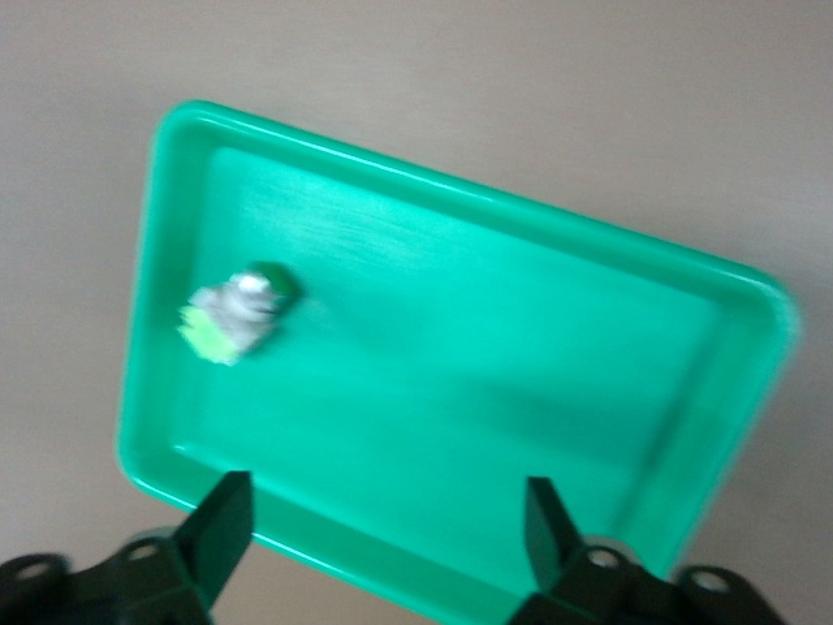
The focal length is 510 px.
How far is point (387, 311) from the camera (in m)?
0.292
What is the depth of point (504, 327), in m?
0.279
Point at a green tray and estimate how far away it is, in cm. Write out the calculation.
Pixel: (431, 391)
Edges: (132, 304), (719, 482)
Size in pixels = √((719 − 132)² + (482 − 304)²) = 613 px
Actual size ≈ 33.5 cm
Depth = focal length × actual size / size in pixels = 510 × 33.5 / 613 = 27.9 cm
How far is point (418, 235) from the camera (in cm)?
27.7
